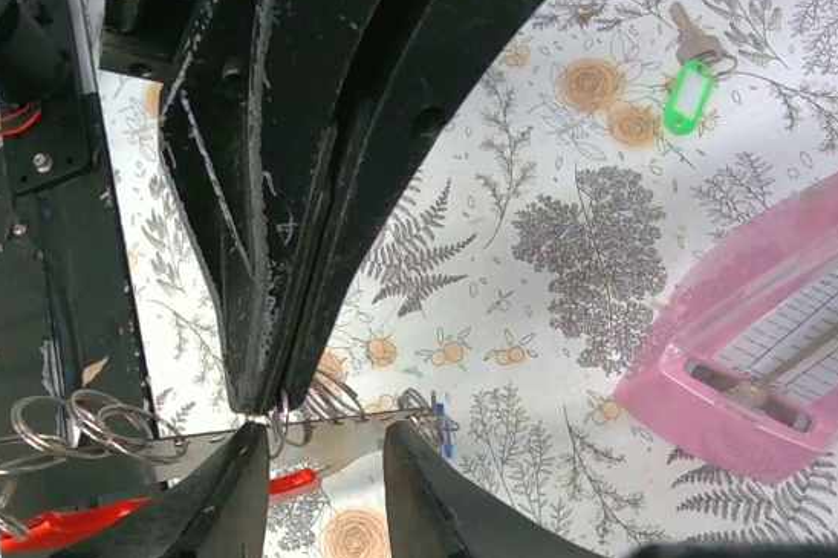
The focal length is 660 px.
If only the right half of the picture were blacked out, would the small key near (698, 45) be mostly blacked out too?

yes

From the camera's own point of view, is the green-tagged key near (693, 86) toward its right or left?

right

